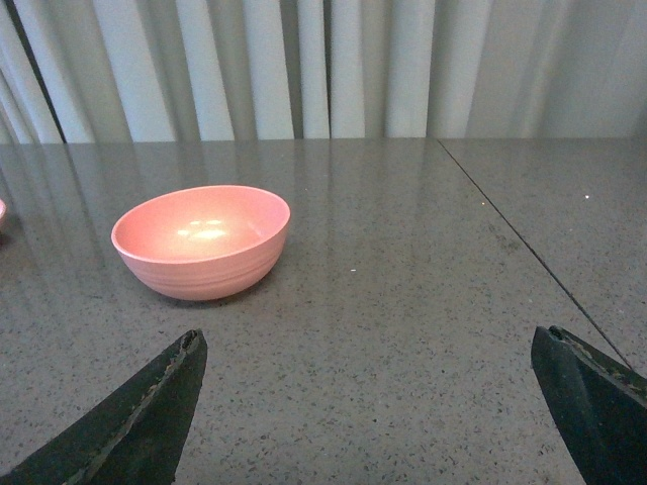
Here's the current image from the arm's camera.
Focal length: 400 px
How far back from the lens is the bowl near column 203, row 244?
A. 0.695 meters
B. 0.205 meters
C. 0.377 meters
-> C
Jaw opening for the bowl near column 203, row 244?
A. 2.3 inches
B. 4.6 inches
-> B
